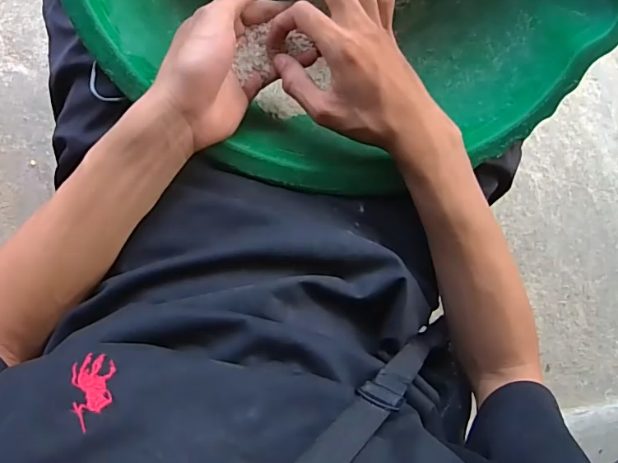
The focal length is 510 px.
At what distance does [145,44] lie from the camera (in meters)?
0.353

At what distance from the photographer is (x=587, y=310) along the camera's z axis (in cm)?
105.7

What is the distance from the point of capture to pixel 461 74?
1.484ft

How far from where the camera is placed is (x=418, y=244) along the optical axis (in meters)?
0.403

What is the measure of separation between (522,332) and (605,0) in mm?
291

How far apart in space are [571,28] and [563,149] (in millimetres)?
760

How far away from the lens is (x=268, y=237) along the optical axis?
341mm

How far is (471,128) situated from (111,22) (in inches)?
11.86

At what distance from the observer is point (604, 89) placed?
3.598 ft

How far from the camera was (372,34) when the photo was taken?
1.098 ft

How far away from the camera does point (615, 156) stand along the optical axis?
110.1 cm

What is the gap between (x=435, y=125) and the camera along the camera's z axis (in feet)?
1.154

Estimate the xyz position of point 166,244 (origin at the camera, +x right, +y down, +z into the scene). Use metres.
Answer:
(-0.097, 0.010, 0.337)

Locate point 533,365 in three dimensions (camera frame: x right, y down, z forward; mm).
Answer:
(193, 118, 392)

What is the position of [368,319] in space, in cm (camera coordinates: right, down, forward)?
(4.4, 6.4, 36.4)
